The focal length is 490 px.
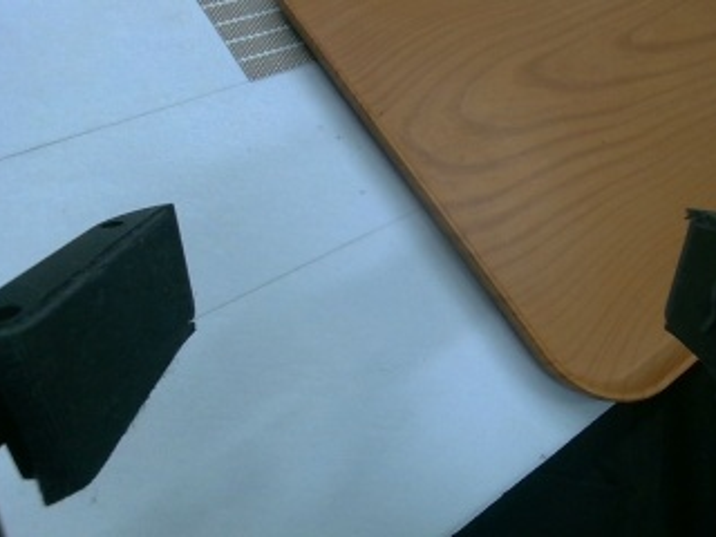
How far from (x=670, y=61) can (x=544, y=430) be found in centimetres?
22.5

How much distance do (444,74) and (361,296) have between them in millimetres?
123

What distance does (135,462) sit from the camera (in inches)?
6.00

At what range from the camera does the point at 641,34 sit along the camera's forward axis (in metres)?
0.265

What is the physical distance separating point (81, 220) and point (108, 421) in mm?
135

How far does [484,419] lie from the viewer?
17.0 centimetres

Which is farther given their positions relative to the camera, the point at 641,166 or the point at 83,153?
the point at 641,166

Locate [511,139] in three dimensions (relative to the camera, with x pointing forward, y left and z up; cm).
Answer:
(22.2, -7.2, 6.0)

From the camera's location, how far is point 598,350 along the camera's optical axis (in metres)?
0.184

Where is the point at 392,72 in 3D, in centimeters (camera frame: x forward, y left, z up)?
(23.1, -1.7, 9.3)

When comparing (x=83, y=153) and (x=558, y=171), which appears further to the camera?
(x=558, y=171)

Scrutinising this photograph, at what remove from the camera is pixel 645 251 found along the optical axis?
8.07 inches

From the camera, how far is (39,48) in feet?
0.700

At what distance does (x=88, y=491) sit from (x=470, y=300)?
141 mm

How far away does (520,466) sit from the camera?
16.4cm

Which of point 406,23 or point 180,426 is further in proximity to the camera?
point 406,23

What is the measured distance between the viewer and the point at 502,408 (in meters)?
0.172

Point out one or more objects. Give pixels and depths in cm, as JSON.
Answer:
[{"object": "tray", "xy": [618, 146], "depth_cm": 22.9}]
